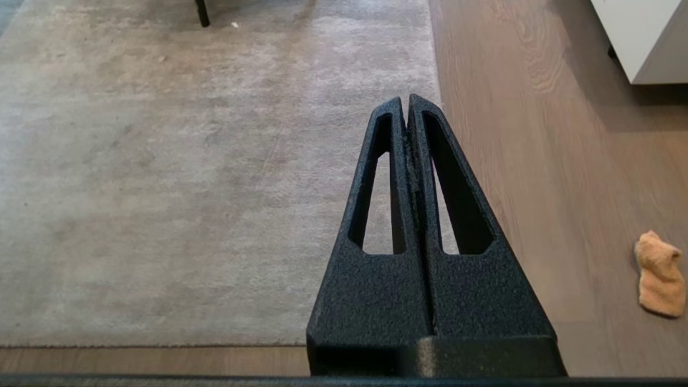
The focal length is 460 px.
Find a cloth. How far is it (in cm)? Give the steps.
Location: (660, 274)
Opposite edges: (656, 233), (664, 316)
Size in pixels = √((664 − 656)² + (316 − 233)²) = 83 px
Actual size ≈ 16.9 cm
Distance from the camera = focal length × actual size ÷ size in pixels = 460 × 16.9 ÷ 83 = 93.7 cm
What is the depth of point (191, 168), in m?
1.192
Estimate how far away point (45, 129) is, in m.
1.283
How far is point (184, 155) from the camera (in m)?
1.214
